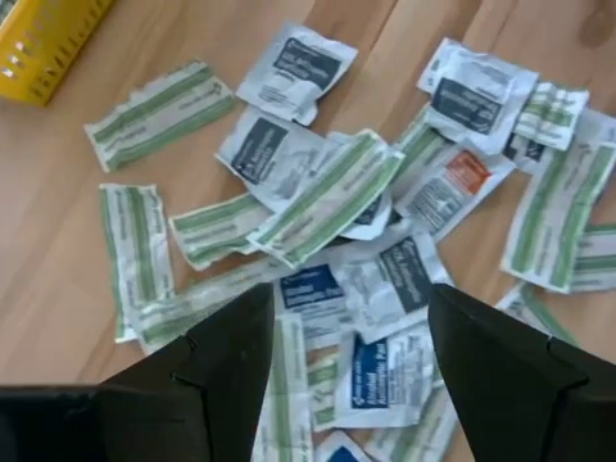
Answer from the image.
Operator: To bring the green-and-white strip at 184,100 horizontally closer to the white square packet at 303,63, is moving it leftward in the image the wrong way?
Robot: yes
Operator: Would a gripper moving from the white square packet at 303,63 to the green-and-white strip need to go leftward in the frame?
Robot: yes
